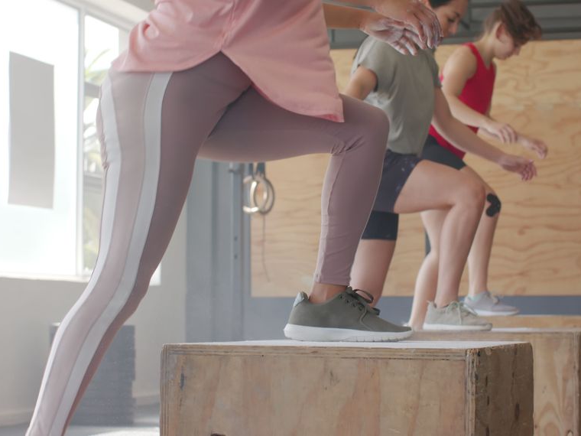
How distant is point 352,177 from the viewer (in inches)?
65.2

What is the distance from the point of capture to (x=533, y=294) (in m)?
5.13

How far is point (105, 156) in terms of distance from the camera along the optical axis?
1.48m

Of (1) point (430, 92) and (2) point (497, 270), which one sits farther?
(2) point (497, 270)

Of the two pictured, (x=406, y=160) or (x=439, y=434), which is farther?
(x=406, y=160)

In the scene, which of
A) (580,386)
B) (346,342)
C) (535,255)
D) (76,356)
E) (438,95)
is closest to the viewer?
(76,356)

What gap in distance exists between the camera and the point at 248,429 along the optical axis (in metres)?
1.51

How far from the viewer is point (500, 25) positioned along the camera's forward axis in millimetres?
3406

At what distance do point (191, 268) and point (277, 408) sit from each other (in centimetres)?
452

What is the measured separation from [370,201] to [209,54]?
416 mm

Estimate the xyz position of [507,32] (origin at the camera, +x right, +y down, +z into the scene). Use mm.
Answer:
(764, -651, 3398)

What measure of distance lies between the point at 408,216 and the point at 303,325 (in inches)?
144

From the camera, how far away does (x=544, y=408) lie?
8.18ft

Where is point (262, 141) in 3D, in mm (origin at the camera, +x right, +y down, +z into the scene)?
(-47, -130, 1634)

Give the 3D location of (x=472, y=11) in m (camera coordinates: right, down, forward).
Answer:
(1.45, -1.64, 7.67)

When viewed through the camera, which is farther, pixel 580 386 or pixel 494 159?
pixel 494 159

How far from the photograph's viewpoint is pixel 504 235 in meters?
5.17

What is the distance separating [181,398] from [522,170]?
6.41 feet

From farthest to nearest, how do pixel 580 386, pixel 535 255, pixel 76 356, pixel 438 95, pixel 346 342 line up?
pixel 535 255
pixel 438 95
pixel 580 386
pixel 346 342
pixel 76 356

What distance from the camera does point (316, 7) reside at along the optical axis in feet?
5.37

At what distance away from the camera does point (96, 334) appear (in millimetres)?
1351

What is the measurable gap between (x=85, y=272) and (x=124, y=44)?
145 centimetres

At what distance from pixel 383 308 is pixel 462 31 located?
5.25 feet
